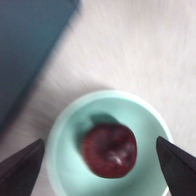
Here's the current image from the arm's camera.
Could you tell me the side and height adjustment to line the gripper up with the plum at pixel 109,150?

Right 7 millimetres and down 39 millimetres.

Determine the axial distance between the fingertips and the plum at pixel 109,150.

About 44 millimetres.

